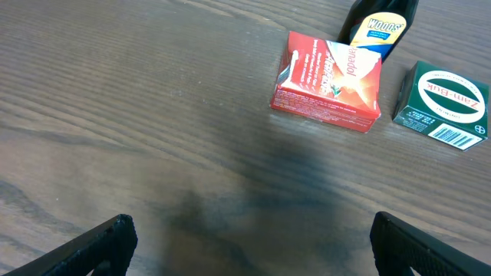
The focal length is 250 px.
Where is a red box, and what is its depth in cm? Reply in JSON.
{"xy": [326, 90], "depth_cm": 19.7}
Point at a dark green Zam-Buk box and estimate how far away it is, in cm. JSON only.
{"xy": [442, 103], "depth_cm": 20.7}
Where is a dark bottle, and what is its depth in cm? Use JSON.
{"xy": [379, 19], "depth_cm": 20.2}
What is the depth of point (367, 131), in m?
0.219
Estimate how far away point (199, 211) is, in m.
0.178
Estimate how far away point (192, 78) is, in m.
0.234
